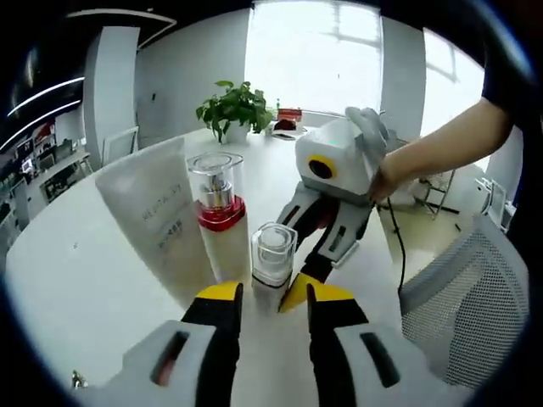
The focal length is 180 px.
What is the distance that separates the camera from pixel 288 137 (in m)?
1.054

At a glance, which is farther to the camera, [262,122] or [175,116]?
[175,116]

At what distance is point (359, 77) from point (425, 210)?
6.628 feet

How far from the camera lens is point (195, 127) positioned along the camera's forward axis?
2415 mm

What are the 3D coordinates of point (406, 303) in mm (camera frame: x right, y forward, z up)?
(195, 181, -149)

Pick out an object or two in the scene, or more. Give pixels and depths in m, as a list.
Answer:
- potted plant [234,109]: 0.734 m

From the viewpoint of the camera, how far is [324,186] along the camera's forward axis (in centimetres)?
17.1

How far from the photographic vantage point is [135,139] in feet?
3.189

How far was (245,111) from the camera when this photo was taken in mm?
748

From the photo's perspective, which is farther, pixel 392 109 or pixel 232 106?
pixel 392 109

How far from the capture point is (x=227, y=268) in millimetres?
150

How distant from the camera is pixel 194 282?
0.108 meters

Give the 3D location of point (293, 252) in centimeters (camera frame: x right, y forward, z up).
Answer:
(1.3, 13.3, -3.8)

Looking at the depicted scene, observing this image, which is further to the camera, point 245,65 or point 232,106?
point 245,65

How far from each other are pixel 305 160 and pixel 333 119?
7.365 feet

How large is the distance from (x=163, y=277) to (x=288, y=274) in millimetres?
95

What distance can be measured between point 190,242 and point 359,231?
144mm

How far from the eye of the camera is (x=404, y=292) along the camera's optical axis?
19.5cm
